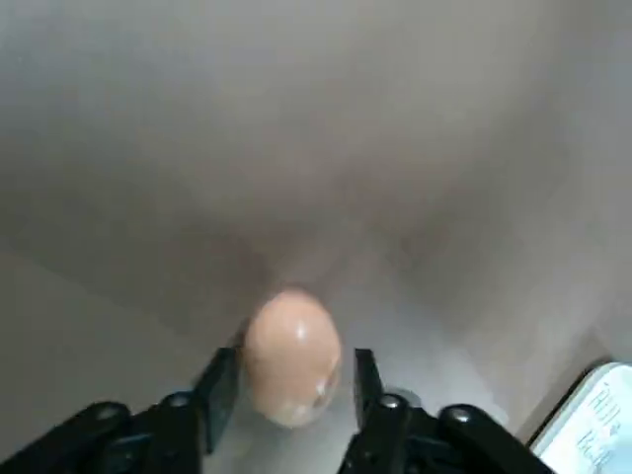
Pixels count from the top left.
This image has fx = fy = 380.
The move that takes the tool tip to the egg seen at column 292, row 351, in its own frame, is 0.001 metres to the left, 0.013 metres up and 0.015 metres back.
